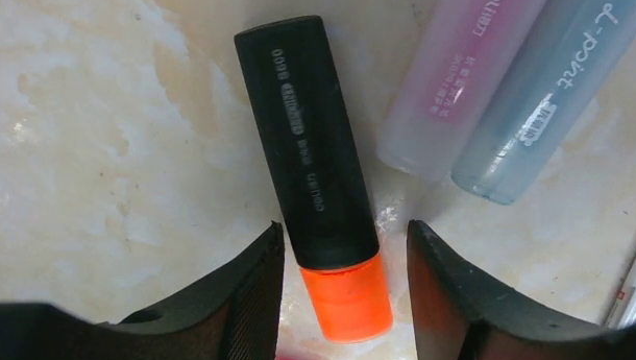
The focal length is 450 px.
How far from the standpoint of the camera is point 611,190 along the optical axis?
0.451 feet

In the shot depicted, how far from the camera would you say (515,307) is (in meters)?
0.078

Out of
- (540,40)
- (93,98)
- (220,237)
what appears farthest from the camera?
(220,237)

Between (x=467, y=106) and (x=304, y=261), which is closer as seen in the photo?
(x=467, y=106)

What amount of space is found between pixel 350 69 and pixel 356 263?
0.190ft

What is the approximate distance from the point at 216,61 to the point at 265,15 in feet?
0.064

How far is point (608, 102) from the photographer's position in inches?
4.90

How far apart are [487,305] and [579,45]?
68 mm

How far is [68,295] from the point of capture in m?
0.180

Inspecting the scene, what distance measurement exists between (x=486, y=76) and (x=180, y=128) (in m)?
0.090

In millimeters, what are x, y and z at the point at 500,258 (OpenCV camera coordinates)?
(64, 27, 154)

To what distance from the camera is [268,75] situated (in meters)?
0.118

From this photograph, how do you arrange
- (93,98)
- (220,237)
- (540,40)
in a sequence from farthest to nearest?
(220,237) > (93,98) > (540,40)

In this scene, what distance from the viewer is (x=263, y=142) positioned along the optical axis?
13.1cm

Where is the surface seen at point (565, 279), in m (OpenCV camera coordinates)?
(0.089, 0.036, 0.156)

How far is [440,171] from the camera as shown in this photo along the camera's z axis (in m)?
0.129

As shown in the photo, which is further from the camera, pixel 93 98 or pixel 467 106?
pixel 93 98

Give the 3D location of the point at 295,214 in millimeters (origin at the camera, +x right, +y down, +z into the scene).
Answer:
(-6, 10, 134)

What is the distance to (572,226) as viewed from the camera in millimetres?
145

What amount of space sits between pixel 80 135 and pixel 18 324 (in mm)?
123

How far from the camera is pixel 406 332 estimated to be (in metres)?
0.174

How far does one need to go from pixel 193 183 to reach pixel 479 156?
0.090 metres

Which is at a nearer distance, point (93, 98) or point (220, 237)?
point (93, 98)
